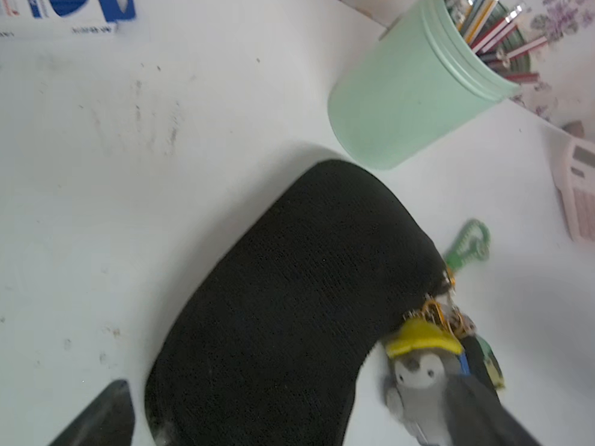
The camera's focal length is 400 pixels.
Measured from the fingertips, the pencil box at (312,287) is 8.2 in away.
